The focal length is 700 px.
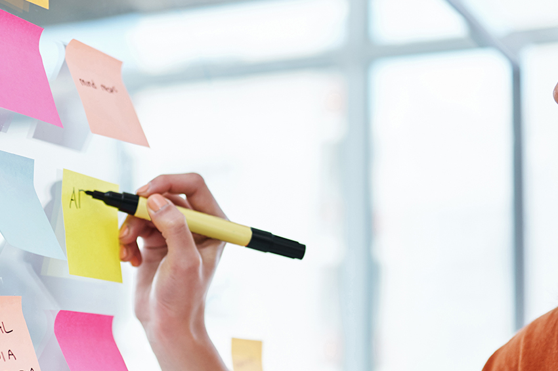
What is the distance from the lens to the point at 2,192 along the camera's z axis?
1.38ft

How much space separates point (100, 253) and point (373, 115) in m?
0.88

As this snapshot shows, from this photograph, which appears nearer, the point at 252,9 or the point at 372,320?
the point at 252,9

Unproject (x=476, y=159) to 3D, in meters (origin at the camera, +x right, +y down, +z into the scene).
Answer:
(0.41, -0.05, 1.53)

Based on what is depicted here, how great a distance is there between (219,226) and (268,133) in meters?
0.32

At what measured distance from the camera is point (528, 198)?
1990mm

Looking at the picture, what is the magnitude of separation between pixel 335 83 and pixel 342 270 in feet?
0.96

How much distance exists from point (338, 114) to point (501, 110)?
0.59 m

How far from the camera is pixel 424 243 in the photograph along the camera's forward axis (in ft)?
4.88

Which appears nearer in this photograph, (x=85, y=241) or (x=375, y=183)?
(x=85, y=241)

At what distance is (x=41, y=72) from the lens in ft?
1.49

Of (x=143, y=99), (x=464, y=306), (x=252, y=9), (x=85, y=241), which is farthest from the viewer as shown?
(x=464, y=306)

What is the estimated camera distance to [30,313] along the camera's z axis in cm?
45

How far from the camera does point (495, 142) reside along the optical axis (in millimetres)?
1586

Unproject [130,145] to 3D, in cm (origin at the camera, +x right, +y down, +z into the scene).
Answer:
(-12, -3, 57)

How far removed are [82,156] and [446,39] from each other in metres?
1.07

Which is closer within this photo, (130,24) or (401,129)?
(130,24)

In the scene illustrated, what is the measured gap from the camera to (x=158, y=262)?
577 millimetres

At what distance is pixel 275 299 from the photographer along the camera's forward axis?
0.85m

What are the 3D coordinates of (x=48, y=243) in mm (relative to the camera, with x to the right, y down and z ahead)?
(-151, 39, 449)

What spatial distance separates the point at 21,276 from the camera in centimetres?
45

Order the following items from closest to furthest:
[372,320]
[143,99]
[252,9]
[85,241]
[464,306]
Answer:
[85,241] → [143,99] → [252,9] → [372,320] → [464,306]

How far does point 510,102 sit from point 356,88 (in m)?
0.55
